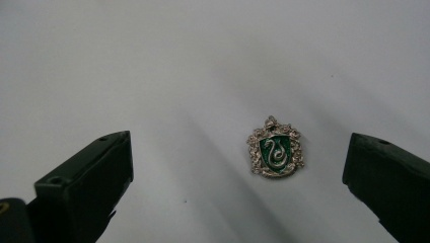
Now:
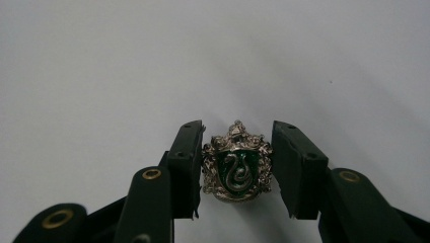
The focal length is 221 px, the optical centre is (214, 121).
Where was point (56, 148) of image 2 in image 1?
hidden
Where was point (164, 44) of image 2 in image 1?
[191, 53]
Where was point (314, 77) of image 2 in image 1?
[319, 71]
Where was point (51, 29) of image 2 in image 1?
[94, 49]
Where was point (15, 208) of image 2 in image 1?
hidden
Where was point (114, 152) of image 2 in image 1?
[158, 144]
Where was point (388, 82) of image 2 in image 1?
[381, 70]
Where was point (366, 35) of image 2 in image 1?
[359, 34]
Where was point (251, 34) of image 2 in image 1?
[263, 40]
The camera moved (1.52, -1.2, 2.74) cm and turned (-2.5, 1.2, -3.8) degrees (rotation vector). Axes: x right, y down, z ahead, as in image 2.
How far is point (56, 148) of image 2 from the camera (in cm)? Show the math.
In image 1: hidden, so can't triangulate
Depth by eye ≈ 13.5 cm
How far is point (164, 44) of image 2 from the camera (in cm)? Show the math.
In image 1: (191, 53)
Lens distortion: small
Without the rotation = (191, 53) rotated by (2.5, -1.2, 3.8) degrees = (191, 41)
Shift in x = 191 - 164 = 27 px
Pixels from centre = 191 - 214 = -23 px
Depth = (focal length · move right - pixels from centre · move ahead) / shift = (221 · 1.52 - (-23) · 2.74) / 27 = (335.92 - (-63.02)) / 27 = 398.94 / 27 = 14.8 cm
